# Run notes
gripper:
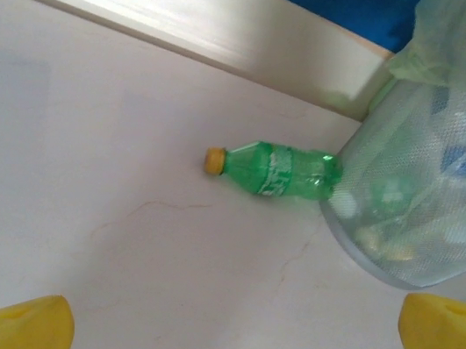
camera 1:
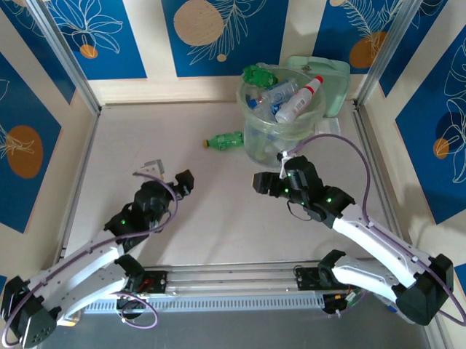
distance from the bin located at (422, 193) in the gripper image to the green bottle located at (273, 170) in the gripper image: 5.9 inches
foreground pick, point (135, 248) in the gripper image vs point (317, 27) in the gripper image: point (135, 248) in the gripper image
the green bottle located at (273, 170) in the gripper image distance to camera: 14.9 inches
